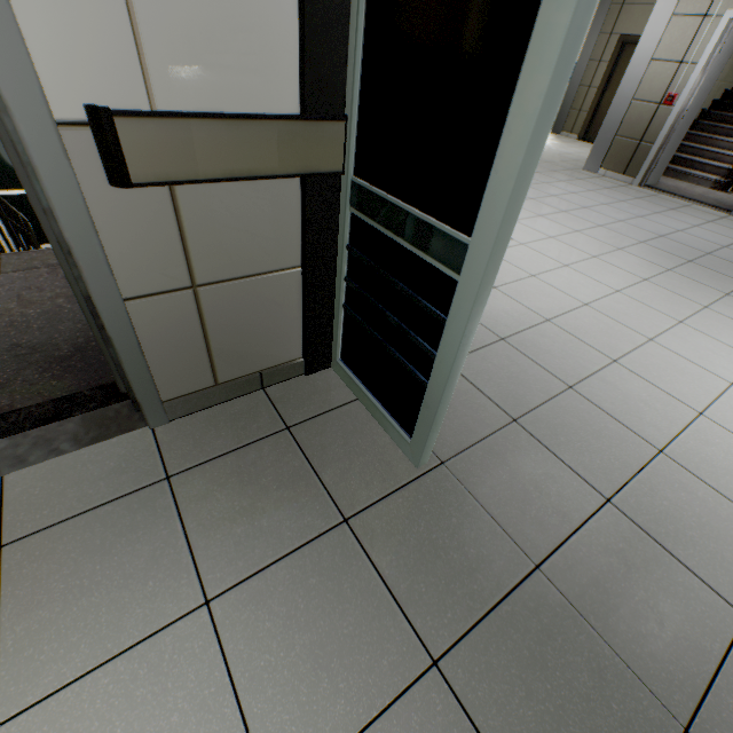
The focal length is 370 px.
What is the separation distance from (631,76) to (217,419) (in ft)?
26.5

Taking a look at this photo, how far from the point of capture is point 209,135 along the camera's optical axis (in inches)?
41.3

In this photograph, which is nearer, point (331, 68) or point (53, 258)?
point (331, 68)

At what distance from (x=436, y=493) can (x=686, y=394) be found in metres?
1.75

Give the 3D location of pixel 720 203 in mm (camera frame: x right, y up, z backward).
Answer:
(5758, 2651, -5953)

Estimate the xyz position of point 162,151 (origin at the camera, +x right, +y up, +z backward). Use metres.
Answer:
(-0.56, 0.59, -1.01)

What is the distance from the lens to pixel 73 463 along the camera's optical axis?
56.1 inches

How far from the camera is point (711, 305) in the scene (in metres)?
3.07

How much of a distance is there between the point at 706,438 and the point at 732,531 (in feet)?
1.83

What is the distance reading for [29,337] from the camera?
1.93 m

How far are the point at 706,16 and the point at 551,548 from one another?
7.71m

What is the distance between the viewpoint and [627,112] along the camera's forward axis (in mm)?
6059

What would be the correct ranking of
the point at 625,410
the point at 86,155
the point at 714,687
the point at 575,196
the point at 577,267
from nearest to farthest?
the point at 86,155 < the point at 714,687 < the point at 625,410 < the point at 577,267 < the point at 575,196

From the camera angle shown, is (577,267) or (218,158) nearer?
(218,158)

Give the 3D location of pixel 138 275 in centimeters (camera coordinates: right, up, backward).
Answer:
(-75, 30, -121)

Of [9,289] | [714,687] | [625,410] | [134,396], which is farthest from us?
[9,289]

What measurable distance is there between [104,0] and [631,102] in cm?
791

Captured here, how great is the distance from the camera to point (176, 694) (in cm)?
97

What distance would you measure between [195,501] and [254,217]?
3.49 ft

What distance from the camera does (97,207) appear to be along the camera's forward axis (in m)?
1.05

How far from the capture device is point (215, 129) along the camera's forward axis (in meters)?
1.05

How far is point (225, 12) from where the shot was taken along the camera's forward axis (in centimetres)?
95

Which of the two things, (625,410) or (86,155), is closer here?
(86,155)
